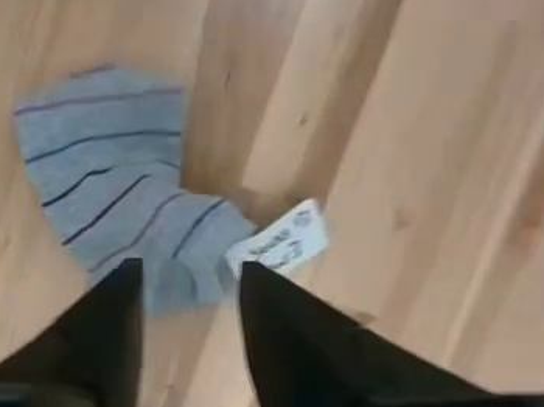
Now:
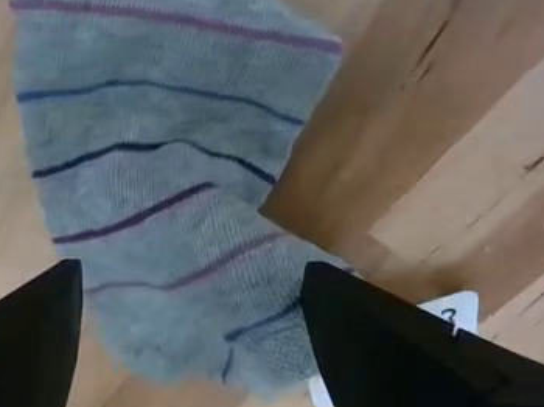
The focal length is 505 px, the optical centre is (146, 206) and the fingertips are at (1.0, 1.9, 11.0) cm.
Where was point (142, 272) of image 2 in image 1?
[118, 241]
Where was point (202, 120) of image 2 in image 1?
[129, 147]
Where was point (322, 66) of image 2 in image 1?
[177, 97]
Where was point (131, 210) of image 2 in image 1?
[103, 207]
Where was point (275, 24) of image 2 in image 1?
[148, 87]
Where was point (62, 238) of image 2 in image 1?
[68, 239]
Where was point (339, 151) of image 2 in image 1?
[207, 141]
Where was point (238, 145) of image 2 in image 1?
[152, 154]
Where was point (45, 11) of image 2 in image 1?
[32, 113]
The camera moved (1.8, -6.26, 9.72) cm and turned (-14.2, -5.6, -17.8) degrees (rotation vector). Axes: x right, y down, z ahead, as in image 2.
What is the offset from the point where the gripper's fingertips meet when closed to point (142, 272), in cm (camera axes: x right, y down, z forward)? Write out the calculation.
Match in image 1: (118, 241)
Lens distortion: small
With the camera's turn undone = (118, 241) rotated by (14.2, 5.6, 17.8) degrees = (177, 114)
Parallax in y = 114 − 272 = -158 px
Pixels from centre = 114 − 206 = -92 px
Depth = (focal length × move down − pixels from centre × move ahead) / parallax = (505 × (-6.26) − (-92) × 9.72) / (-158) = (-3161.3 − (-894.24)) / (-158) = -2267.06 / (-158) = 14.3 cm
Right of the camera = (x − centre x) × depth / focal length = (142 − 146) × 14.3 / 505 = -0.1 cm
Down from the camera = (y − centre y) × depth / focal length = (272 − 206) × 14.3 / 505 = 1.9 cm
Offset = (right, down, depth) − fingertips = (-0.1, 1.9, 14.3) − (1.0, 1.9, 11.0) = (-1.1, 0.0, 3.3) cm
Between the fingers? no
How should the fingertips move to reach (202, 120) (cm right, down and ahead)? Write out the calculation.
Match in image 1: (129, 147)
Lens distortion: small
With the camera's turn undone = (129, 147) rotated by (14.2, 5.6, 17.8) degrees = (219, 20)
Parallax in y = 20 − 120 = -100 px
Pixels from centre = 20 − 206 = -186 px
Depth = (focal length × move down − pixels from centre × move ahead) / parallax = (505 × (-6.26) − (-186) × 9.72) / (-100) = (-3161.3 − (-1807.92)) / (-100) = -1353.38 / (-100) = 13.5 cm
Right of the camera = (x − centre x) × depth / focal length = (202 − 146) × 13.5 / 505 = 1.5 cm
Down from the camera = (y − centre y) × depth / focal length = (120 − 206) × 13.5 / 505 = -2.3 cm
Offset = (right, down, depth) − fingertips = (1.5, -2.3, 13.5) − (1.0, 1.9, 11.0) = (0.5, -4.2, 2.5) cm
Between the fingers? no
